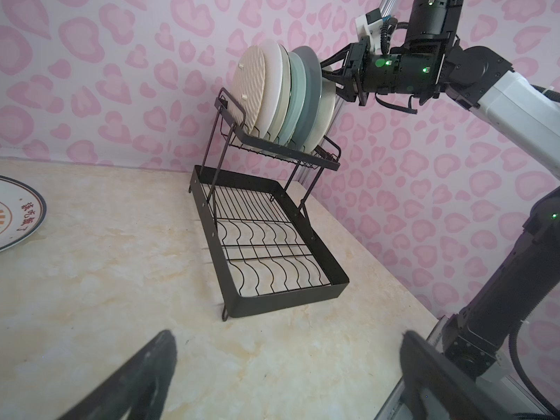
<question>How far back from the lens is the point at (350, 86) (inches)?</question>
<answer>16.4</answer>
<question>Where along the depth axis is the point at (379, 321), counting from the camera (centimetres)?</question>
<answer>57.4</answer>
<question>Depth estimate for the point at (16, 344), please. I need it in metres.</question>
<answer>0.278</answer>
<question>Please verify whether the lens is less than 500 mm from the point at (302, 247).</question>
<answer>No</answer>
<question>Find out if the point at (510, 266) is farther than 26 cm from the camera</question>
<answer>Yes</answer>
